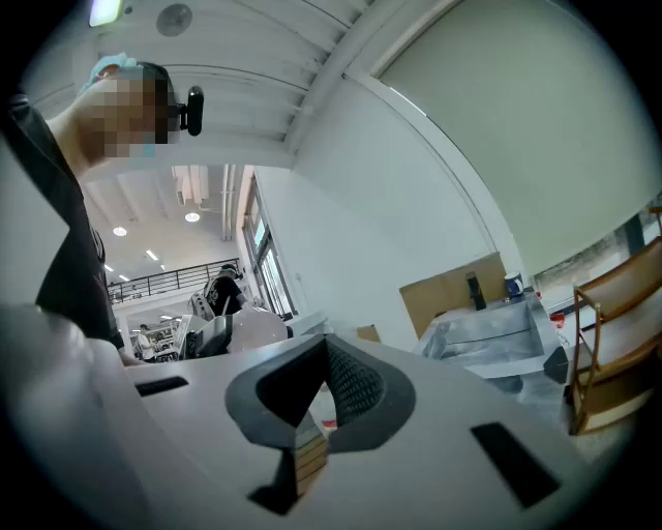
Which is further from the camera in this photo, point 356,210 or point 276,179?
point 276,179

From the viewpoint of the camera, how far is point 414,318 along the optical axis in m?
0.912

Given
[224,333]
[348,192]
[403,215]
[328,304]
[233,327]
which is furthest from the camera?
[328,304]

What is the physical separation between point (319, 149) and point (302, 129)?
353mm

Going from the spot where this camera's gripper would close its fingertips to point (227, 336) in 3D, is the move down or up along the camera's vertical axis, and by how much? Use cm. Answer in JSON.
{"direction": "down", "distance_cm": 2.5}

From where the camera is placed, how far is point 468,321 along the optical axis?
53.7cm

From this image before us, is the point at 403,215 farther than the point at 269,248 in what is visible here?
No

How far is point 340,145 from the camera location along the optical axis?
115.1 cm

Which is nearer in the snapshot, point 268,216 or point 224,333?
point 224,333

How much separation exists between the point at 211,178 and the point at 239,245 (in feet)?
9.560

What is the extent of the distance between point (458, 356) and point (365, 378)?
0.812 m

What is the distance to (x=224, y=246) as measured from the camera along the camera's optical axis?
6.350 m

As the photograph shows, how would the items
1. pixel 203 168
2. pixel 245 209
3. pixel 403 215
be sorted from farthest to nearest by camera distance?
pixel 245 209 → pixel 203 168 → pixel 403 215

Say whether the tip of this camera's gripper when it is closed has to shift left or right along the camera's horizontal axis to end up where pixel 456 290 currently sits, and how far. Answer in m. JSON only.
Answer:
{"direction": "right", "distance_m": 0.677}

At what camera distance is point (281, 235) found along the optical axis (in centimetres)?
236.1

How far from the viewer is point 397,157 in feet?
2.719

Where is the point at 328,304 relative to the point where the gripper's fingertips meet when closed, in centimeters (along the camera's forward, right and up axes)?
(158.3, 0.0, -43.7)

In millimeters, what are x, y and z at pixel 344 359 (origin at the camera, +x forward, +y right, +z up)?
(83, 9, -58)

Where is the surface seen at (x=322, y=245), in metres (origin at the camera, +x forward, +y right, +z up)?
(1.590, -0.070, 0.152)

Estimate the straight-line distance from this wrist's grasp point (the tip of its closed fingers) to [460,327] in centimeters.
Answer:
81.0

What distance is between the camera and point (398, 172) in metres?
0.850

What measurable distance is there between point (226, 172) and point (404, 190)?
5.160 metres

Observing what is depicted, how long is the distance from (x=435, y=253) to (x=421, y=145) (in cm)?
62.7

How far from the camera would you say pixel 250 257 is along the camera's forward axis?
6004 millimetres

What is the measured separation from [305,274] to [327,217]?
32.57 inches

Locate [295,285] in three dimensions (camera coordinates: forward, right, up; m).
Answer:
(2.254, -0.497, -0.362)

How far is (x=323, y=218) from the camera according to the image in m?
1.498
